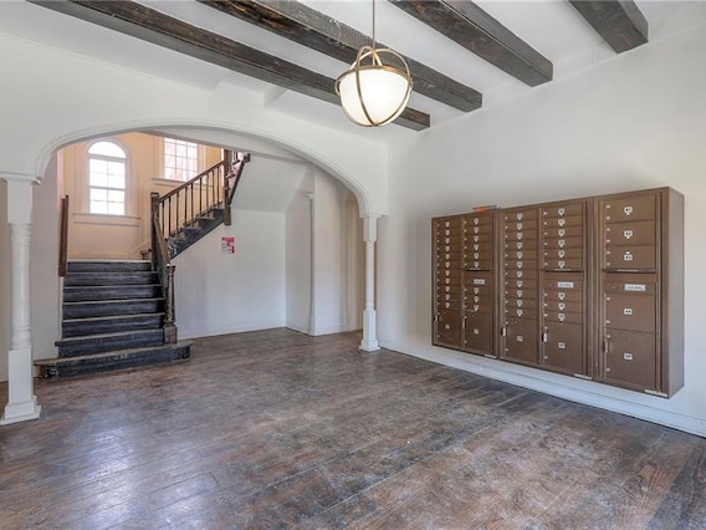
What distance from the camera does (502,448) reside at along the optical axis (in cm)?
260

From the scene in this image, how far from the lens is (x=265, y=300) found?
7.48 meters

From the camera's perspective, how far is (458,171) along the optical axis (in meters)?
4.59

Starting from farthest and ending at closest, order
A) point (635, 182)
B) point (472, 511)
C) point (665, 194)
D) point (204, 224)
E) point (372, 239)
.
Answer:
point (204, 224), point (372, 239), point (635, 182), point (665, 194), point (472, 511)

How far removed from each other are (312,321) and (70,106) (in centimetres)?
458

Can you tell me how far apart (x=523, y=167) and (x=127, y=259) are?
735cm

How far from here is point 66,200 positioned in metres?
5.30

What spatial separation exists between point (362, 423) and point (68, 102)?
3723 mm

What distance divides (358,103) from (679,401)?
131 inches

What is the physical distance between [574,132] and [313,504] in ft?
12.3

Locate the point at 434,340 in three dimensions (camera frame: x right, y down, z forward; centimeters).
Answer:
(97, 89, 439)

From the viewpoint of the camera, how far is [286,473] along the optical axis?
2.34m

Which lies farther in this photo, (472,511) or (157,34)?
(157,34)

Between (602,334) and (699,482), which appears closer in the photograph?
(699,482)

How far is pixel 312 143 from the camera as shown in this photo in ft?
15.6

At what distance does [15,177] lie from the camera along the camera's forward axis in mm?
3127

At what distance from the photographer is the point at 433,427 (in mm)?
2952

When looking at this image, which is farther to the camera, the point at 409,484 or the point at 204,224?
the point at 204,224

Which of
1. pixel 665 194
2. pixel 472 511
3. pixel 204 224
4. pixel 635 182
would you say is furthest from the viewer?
pixel 204 224

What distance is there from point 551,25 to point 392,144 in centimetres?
273

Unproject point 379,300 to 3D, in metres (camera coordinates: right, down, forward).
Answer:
(0.42, 0.55, 5.79)

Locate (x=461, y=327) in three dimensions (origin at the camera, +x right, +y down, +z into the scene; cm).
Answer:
(119, 69, 403)

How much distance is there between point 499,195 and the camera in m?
4.12
